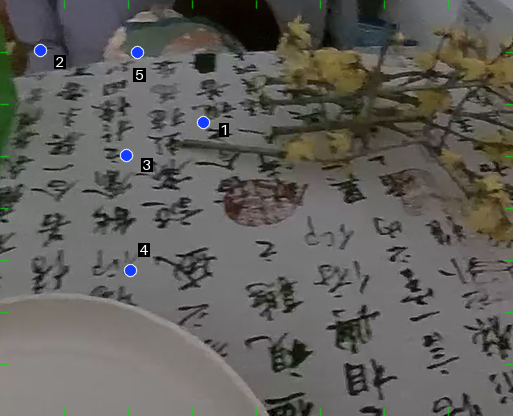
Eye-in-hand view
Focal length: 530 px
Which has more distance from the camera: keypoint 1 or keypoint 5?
keypoint 5

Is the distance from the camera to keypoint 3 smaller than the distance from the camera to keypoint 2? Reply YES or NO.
YES

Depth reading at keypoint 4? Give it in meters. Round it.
0.25 m

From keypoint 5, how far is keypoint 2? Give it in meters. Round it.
0.28 m

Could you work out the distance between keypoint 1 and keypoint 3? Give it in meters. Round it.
0.06 m

